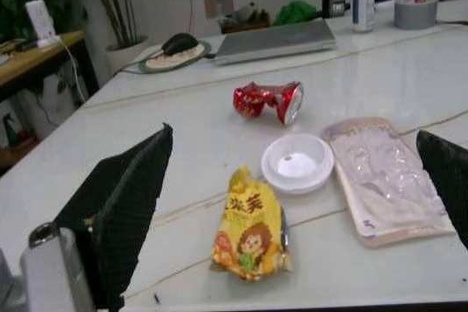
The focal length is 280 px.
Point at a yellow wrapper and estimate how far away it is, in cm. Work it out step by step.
Pixel: (249, 234)
Endpoints: (222, 217), (286, 234)
Size in pixels = √((286 - 222)² + (234 - 217)²) = 66 px
Actual size ≈ 6.5 cm
Distance from the camera = focal length × actual size / size in pixels = 280 × 6.5 / 66 = 27.6 cm
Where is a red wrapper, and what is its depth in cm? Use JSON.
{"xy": [271, 100], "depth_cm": 46.1}
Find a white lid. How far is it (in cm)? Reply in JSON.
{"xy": [295, 162], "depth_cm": 39.0}
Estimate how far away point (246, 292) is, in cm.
26.2
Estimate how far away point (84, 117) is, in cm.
61.5
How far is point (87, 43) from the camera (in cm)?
271.8
